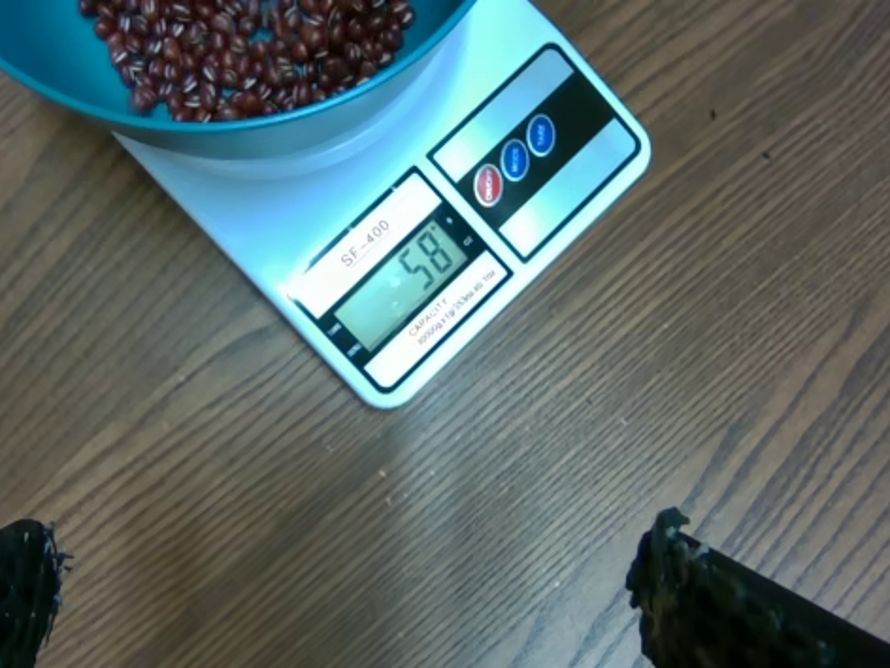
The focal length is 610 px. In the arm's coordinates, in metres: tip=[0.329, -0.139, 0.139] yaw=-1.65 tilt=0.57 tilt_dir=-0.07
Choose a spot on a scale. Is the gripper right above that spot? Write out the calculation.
Scale: at (393, 229)
Spot straight below the gripper: (354, 470)
Offset right in the image ≈ 0.013 m
Offset up in the image ≈ 0.090 m
Image right, in the arm's axes = (cos(yaw), sin(yaw)) = (cos(-1.65), sin(-1.65)) = (-0.079, -0.997)
Image up, in the arm's axes = (-sin(yaw), cos(yaw)) = (0.997, -0.079)
Move = offset right × image right + offset up × image up = 0.013 × (-0.079, -0.997) + 0.090 × (0.997, -0.079) = (0.089, -0.020) m
New position = tip + move = (0.329, -0.139) + (0.089, -0.020) = (0.418, -0.159) m
Distance to move = √(0.089² + (-0.020)²) = 0.091 m
Lined up (within 0.02 m)? 0.091 ≥ 0.02, so no
